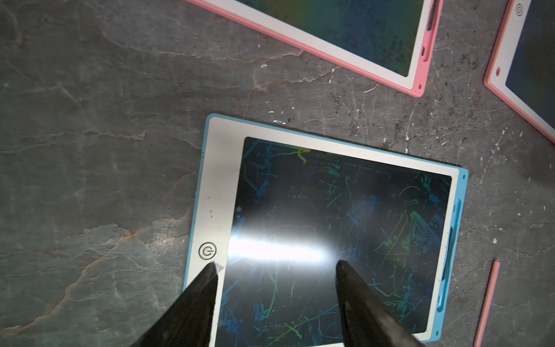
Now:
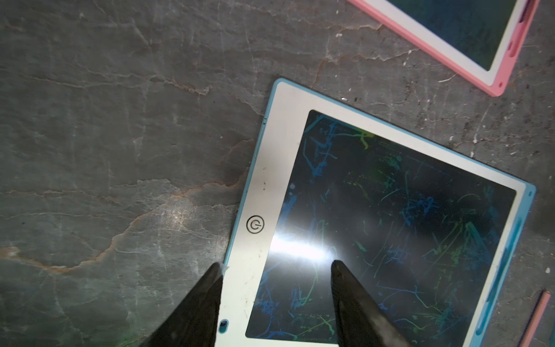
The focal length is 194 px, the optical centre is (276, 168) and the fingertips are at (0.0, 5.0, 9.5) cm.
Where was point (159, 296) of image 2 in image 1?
[122, 336]
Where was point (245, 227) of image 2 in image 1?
[198, 255]
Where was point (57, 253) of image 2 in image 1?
[9, 314]
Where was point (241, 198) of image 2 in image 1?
[191, 228]
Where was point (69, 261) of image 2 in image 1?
[22, 320]
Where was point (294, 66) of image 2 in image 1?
[225, 100]
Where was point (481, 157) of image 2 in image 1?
[415, 152]
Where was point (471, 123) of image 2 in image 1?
[401, 123]
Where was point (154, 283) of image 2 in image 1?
[115, 324]
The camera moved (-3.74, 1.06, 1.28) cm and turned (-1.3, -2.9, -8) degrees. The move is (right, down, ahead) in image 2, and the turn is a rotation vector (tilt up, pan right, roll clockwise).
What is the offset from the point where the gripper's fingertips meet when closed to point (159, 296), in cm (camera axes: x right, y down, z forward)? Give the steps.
Match in image 1: (122, 336)
Lens distortion: small
Corrected for the turn = (122, 336) rotated by (1.3, 2.9, 8) degrees = (120, 301)
Shift in x = 120 - 159 = -39 px
Pixels from centre = 120 - 276 = -156 px
Depth = (focal length · move right - pixels from centre · move ahead) / shift = (194 · (-3.74) - (-156) · 1.28) / (-39) = (-725.56 - (-199.68)) / (-39) = -525.88 / (-39) = 13.5 cm
Right of the camera ≈ -8.1 cm
Down from the camera ≈ 8.4 cm
Offset = (right, down, depth) - fingertips = (-8.1, 8.4, 13.5) - (0.0, 5.0, 9.5) = (-8.1, 3.4, 4.0) cm
Is that point where the fingertips would close? no
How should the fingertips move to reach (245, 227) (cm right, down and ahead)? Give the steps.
Match in image 1: (198, 255)
Lens distortion: small
Corrected for the turn = (198, 255) rotated by (1.3, 2.9, 8) degrees = (199, 237)
Shift in x = 199 - 245 = -46 px
Pixels from centre = 199 - 276 = -77 px
Depth = (focal length · move right - pixels from centre · move ahead) / shift = (194 · (-3.74) - (-77) · 1.28) / (-46) = (-725.56 - (-98.56)) / (-46) = -627 / (-46) = 13.6 cm
Right of the camera ≈ -2.2 cm
Down from the camera ≈ 3.9 cm
Offset = (right, down, depth) - fingertips = (-2.2, 3.9, 13.6) - (0.0, 5.0, 9.5) = (-2.2, -1.1, 4.1) cm
Is that point where the fingertips would close? no
